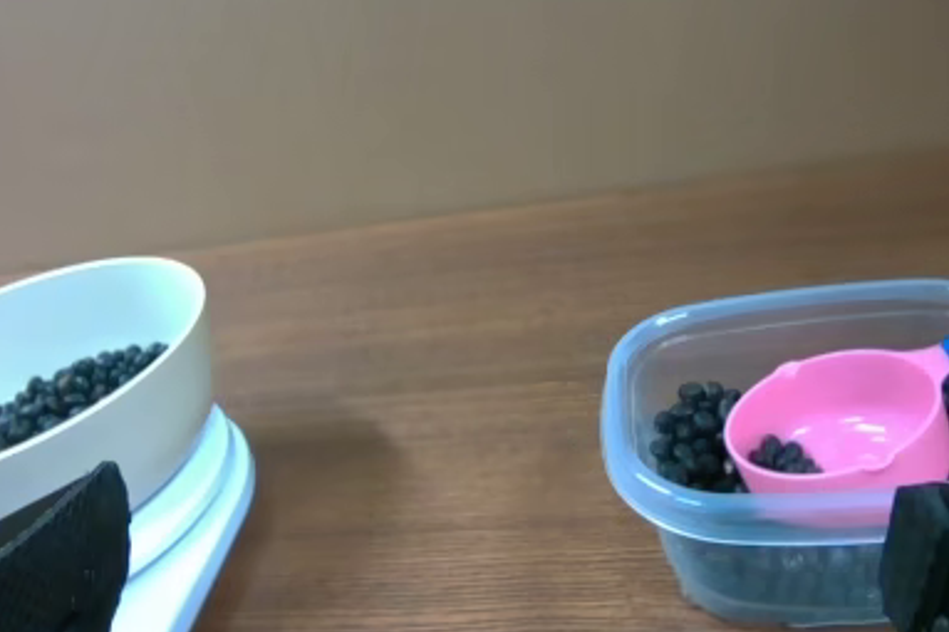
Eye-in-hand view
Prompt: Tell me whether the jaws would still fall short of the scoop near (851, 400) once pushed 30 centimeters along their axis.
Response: no

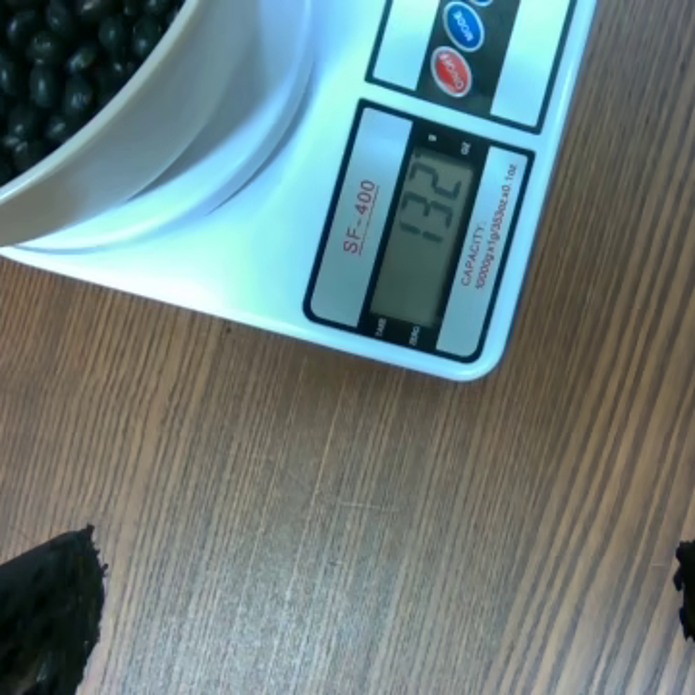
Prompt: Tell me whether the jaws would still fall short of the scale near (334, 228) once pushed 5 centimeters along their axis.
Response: yes

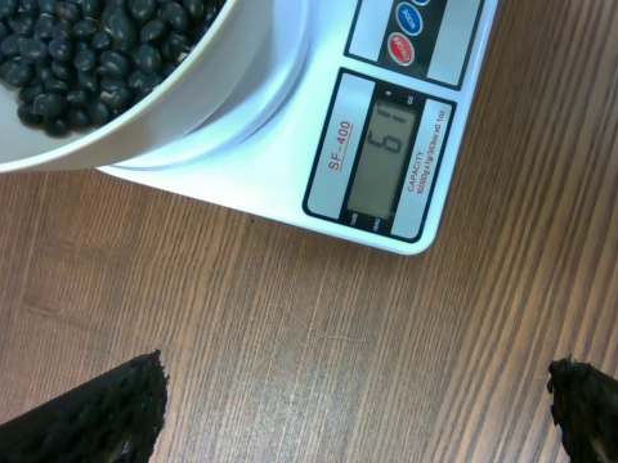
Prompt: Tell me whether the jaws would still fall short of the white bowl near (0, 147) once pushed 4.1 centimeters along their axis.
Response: yes

